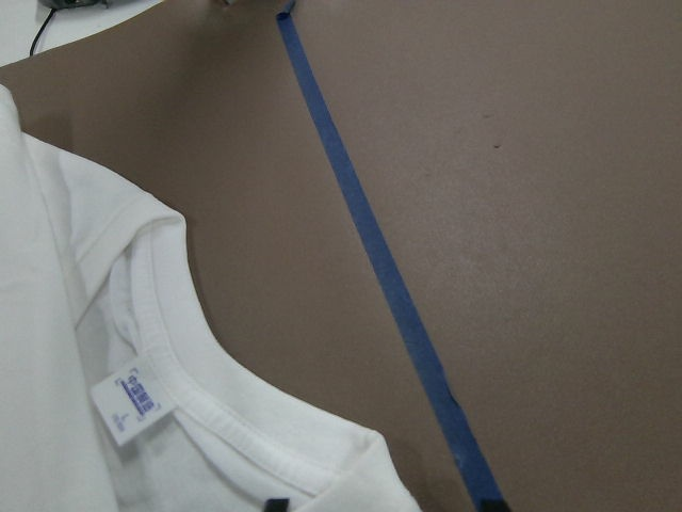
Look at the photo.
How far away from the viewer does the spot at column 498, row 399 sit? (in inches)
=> 7.1 in.
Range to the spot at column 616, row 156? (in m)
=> 0.228 m.
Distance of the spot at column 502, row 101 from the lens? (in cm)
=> 25.7 cm.
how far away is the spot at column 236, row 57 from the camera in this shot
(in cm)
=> 31.3 cm.
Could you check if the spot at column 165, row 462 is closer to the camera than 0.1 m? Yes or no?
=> No.
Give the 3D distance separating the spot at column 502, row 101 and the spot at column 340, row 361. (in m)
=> 0.160 m.
